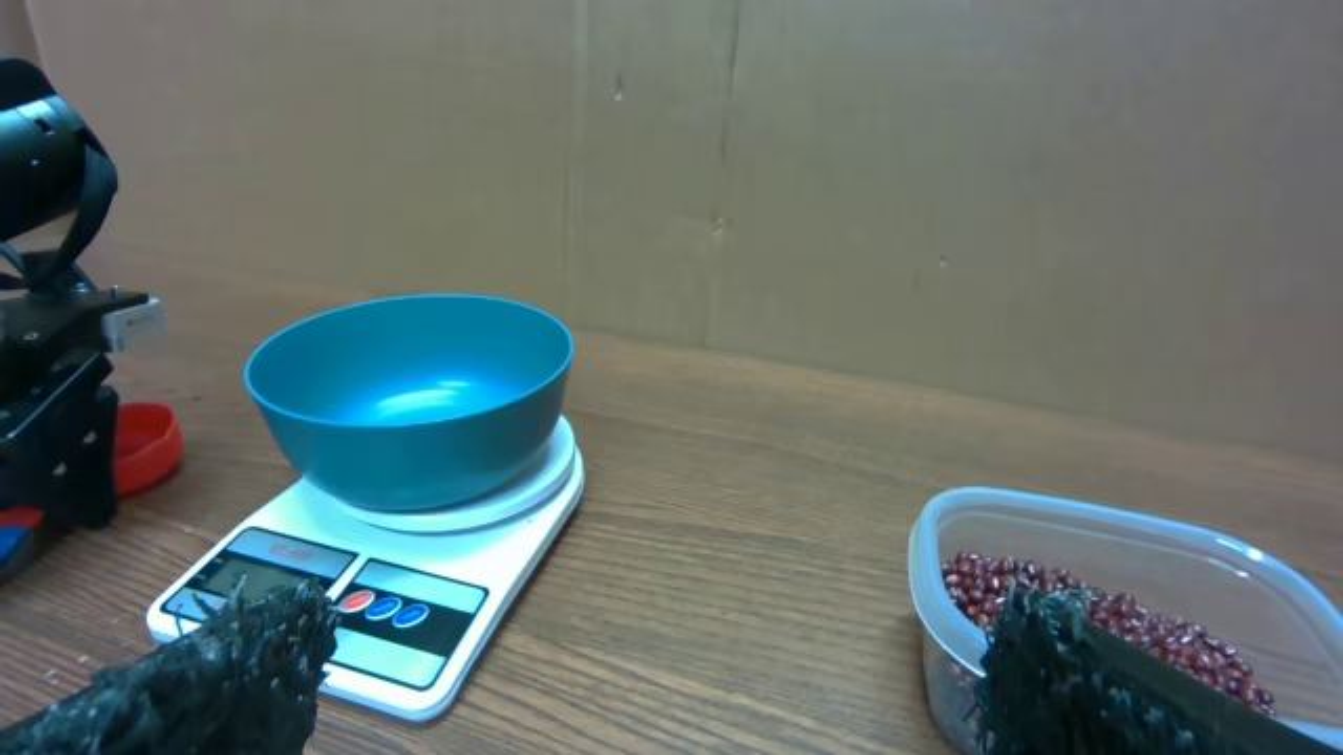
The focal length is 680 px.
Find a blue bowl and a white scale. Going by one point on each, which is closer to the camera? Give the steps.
Blue bowl: at (408, 386), depth ~ 44.5 cm
White scale: at (422, 573), depth ~ 33.0 cm
Compare the depths: 33.0 < 44.5
Closer to the camera: white scale
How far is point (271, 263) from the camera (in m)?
0.783
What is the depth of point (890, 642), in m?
0.335
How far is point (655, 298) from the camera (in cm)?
65.7
